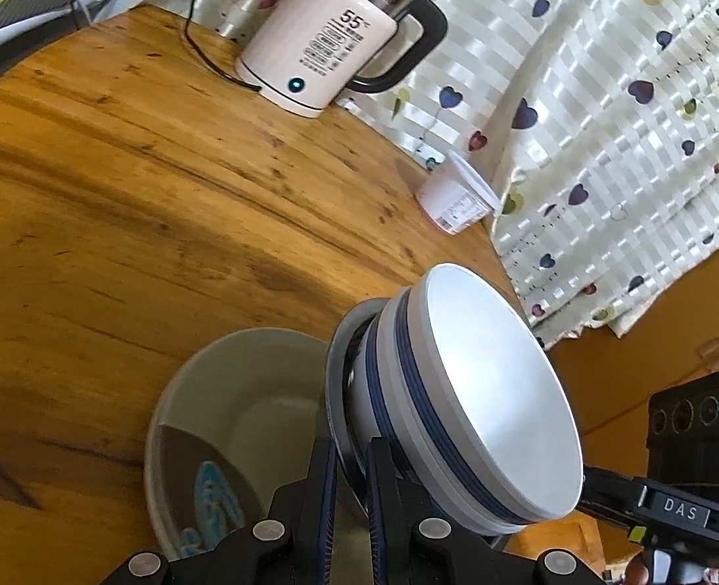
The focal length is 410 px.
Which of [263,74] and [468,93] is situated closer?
[263,74]

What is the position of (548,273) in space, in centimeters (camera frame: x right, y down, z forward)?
(55.5, -6.9, 110.1)

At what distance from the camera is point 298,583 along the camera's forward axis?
0.202 feet

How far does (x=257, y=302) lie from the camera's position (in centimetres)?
24.8

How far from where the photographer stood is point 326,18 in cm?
39.8

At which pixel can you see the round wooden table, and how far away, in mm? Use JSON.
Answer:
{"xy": [57, 235], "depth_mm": 172}

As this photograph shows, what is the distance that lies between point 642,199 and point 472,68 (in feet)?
1.980

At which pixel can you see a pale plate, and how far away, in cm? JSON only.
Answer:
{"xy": [228, 406], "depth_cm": 15.9}

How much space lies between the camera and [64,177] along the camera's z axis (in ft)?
0.635

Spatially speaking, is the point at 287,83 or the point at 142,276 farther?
the point at 287,83

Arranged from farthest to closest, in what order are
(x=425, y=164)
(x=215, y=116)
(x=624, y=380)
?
(x=624, y=380) > (x=425, y=164) > (x=215, y=116)

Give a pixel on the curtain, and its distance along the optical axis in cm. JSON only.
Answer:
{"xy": [649, 104], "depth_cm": 63.5}

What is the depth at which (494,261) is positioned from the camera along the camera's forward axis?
0.718 metres

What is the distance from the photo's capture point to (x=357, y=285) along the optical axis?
33.9cm

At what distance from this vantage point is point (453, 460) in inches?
4.48

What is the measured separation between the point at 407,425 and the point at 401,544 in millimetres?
47

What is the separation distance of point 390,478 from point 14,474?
0.465 feet

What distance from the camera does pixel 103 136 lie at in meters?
0.236

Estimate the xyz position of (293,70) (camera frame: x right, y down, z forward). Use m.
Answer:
(-0.078, -0.277, 0.441)

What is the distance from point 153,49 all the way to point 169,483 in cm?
46.1
